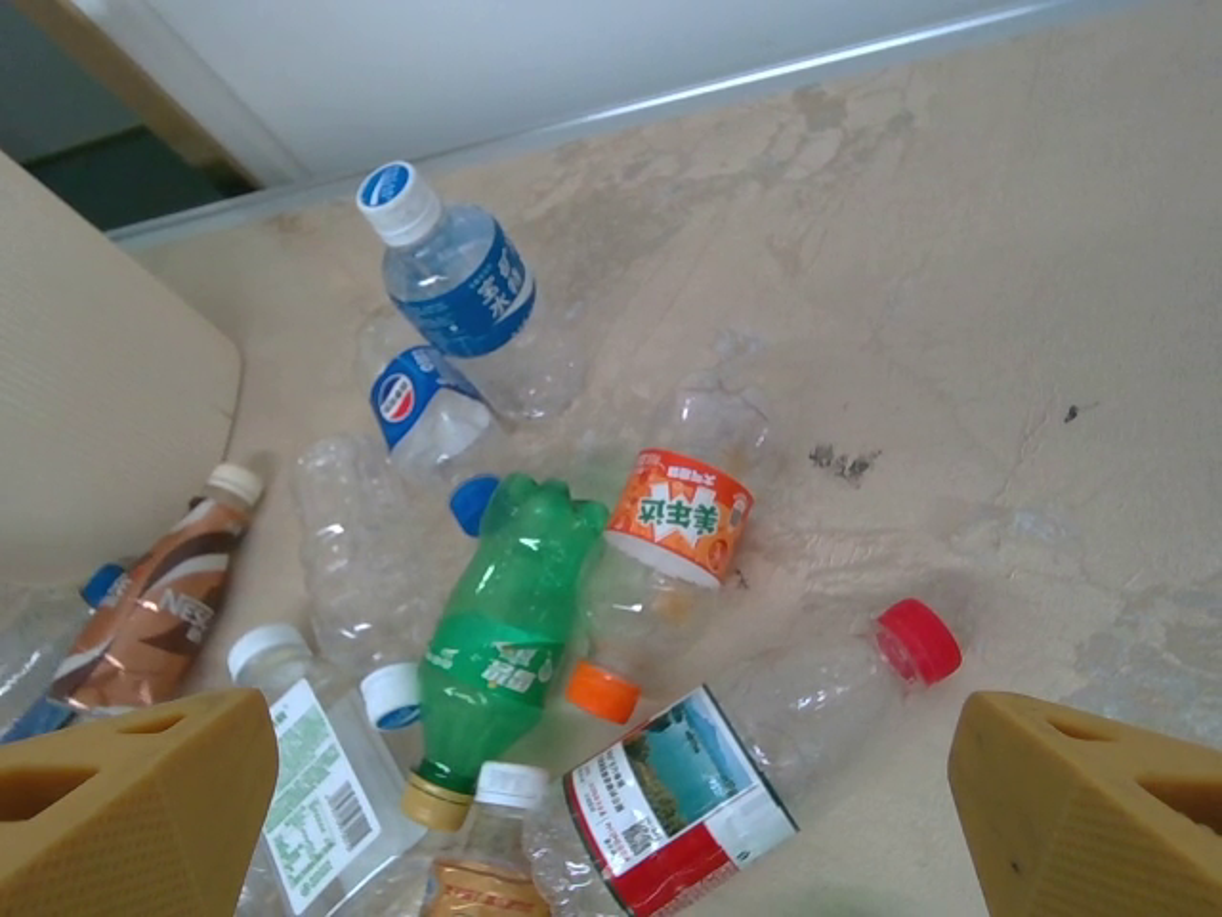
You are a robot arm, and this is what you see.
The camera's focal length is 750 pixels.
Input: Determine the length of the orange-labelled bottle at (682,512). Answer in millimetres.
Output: around 156 mm
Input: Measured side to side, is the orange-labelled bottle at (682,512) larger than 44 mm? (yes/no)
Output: yes
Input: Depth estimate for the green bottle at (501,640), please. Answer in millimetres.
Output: around 327 mm
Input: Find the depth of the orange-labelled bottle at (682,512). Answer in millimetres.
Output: around 317 mm
